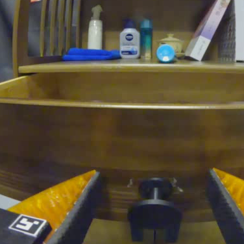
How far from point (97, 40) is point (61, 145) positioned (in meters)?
0.537

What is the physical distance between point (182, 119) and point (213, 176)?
5.1 centimetres

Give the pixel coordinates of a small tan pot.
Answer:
(173, 42)

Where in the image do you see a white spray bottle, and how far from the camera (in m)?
(94, 27), 0.583 m

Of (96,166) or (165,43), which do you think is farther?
(165,43)

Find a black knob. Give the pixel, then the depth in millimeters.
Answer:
(154, 208), 120 millimeters

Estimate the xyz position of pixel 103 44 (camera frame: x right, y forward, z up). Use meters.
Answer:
(-0.066, 0.647, 0.287)

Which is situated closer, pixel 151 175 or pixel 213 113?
pixel 213 113

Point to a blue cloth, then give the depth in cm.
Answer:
[90,54], 52.1 cm

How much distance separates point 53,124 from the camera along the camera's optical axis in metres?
0.147

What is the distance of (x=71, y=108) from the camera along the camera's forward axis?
0.139 m

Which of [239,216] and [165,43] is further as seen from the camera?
[165,43]

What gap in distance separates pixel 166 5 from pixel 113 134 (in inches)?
24.28

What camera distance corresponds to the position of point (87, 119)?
5.55 inches

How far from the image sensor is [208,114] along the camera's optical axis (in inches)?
4.94

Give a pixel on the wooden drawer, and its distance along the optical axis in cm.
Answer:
(159, 141), 13.9 cm

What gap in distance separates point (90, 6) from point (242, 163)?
699 millimetres

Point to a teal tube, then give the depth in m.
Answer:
(146, 39), 0.594 m

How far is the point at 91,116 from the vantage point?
13.9cm

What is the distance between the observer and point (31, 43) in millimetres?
933

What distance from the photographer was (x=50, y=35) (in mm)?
466

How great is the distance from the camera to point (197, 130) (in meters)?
0.131

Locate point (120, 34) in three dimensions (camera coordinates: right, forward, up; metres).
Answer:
(-0.011, 0.583, 0.300)
